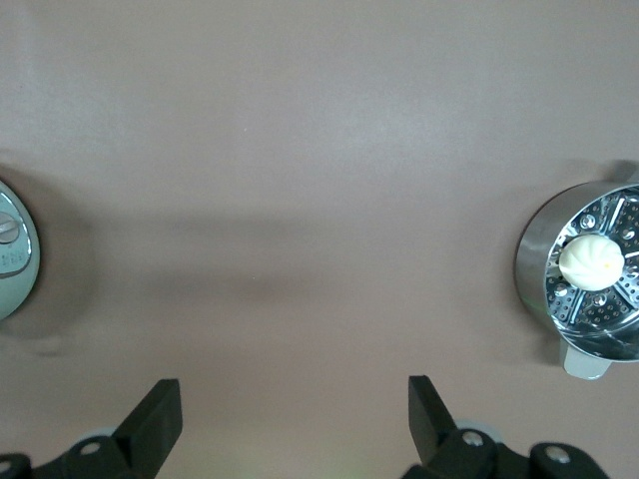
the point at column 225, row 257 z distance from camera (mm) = 564
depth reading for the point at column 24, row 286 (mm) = 523
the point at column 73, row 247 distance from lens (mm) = 564
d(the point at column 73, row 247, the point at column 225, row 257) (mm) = 225
